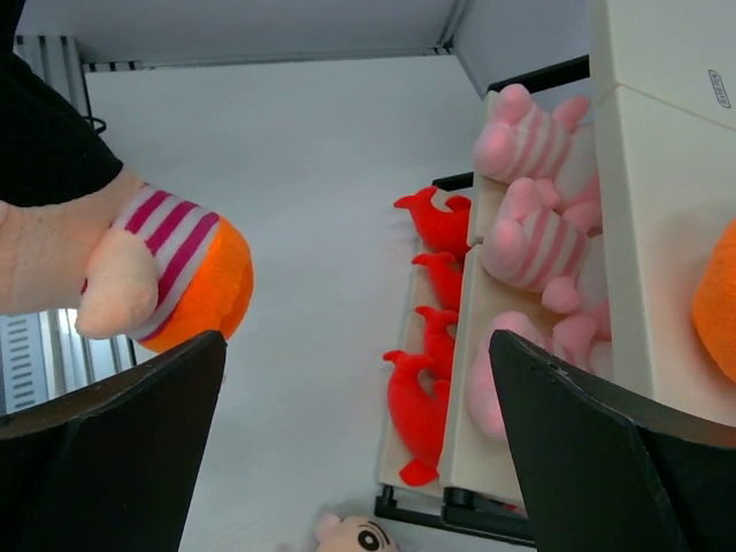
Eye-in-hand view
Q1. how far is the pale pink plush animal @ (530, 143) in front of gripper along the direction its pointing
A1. 31.5 cm

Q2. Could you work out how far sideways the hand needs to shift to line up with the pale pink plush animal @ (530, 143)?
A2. Right 16.9 cm

